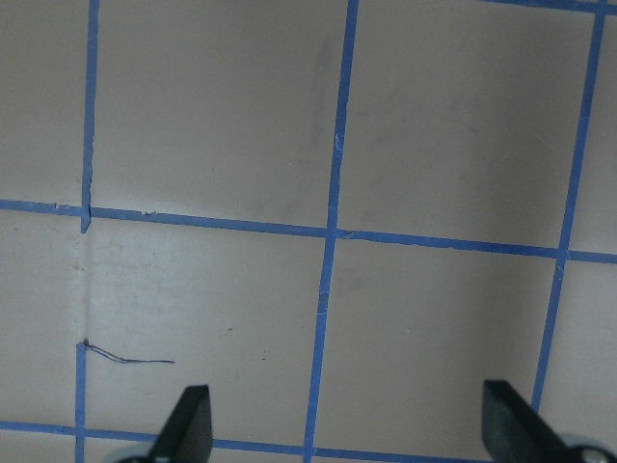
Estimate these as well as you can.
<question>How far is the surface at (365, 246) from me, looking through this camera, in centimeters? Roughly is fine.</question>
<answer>46 centimetres</answer>
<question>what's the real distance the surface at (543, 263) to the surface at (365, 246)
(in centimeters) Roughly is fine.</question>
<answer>18 centimetres</answer>
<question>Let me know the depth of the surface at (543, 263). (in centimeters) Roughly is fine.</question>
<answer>46 centimetres</answer>
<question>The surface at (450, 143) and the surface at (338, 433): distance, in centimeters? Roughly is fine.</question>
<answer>33 centimetres</answer>
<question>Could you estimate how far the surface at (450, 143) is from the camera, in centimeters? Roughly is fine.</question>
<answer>44 centimetres</answer>
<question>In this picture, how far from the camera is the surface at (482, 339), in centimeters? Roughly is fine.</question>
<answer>47 centimetres</answer>
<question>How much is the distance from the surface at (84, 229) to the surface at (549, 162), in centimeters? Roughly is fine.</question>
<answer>47 centimetres</answer>
